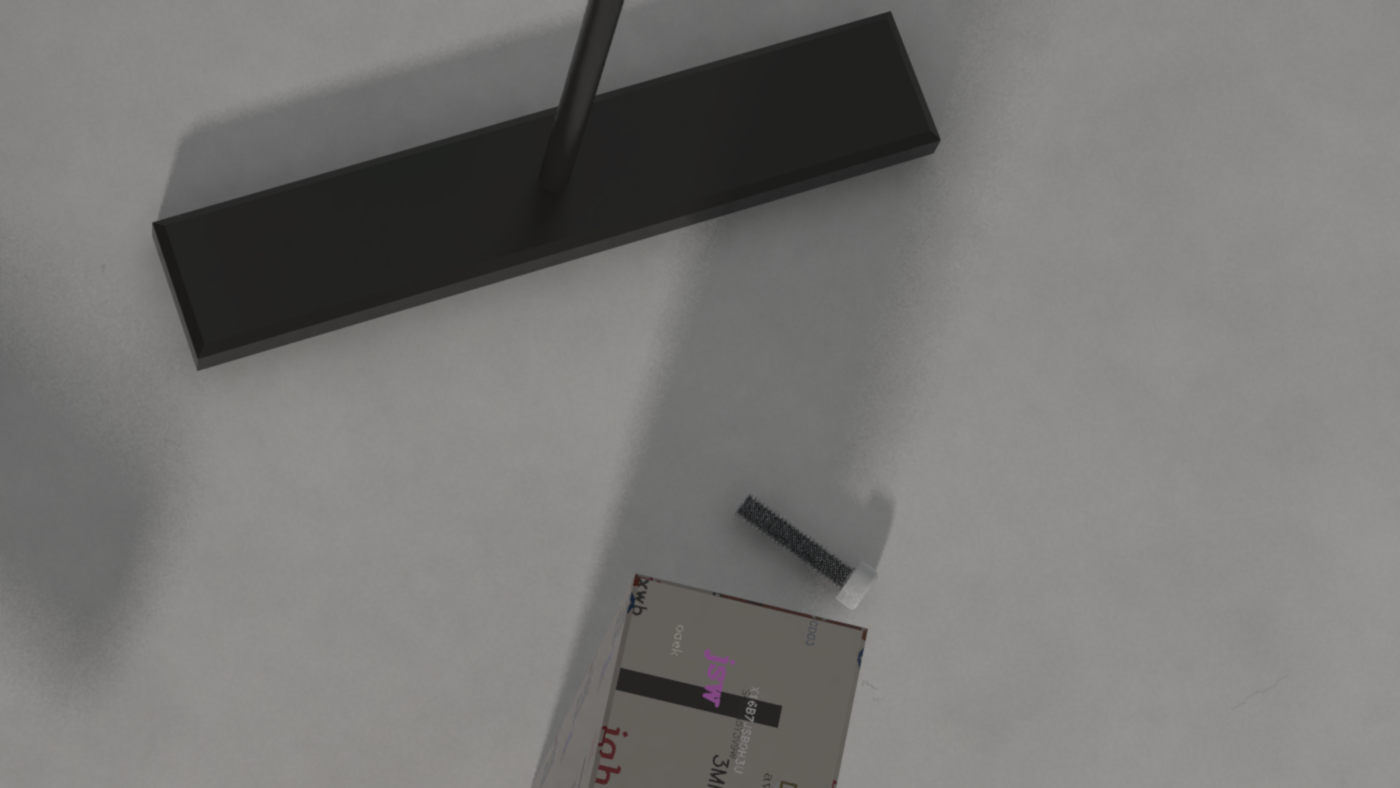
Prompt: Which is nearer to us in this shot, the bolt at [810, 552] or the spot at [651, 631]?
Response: the spot at [651, 631]

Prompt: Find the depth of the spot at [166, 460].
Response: 78.2 cm

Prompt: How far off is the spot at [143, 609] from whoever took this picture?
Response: 77.2 cm

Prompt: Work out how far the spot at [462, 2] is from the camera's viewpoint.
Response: 81.9 cm

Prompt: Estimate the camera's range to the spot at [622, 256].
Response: 80.7 cm

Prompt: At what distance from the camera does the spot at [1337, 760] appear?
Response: 79.7 cm

